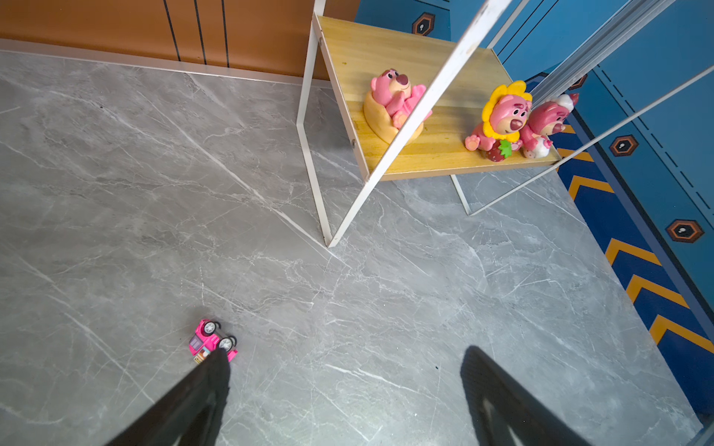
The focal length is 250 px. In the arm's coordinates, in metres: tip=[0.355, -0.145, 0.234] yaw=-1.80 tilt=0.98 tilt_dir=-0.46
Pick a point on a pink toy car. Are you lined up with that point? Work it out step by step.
Pink toy car: at (209, 338)
Spot straight below the gripper: (281, 359)
Gap right in the picture ≈ -0.072 m
Gap up in the picture ≈ 0.018 m
Picture right, in the arm's axes = (cos(yaw), sin(yaw)) = (cos(-1.80), sin(-1.80)) = (-0.227, -0.974)
Picture up, in the arm's axes = (-sin(yaw), cos(yaw)) = (0.974, -0.227)
Move = gap right · picture right + gap up · picture up = -0.072 · (-0.227, -0.974) + 0.018 · (0.974, -0.227) = (0.034, 0.066) m
New position = tip + move = (0.355, -0.145) + (0.034, 0.066) = (0.389, -0.079) m
Distance to move = √(0.034² + 0.066²) = 0.074 m
Lined up (within 0.02 m)? 0.074 ≥ 0.02, so no
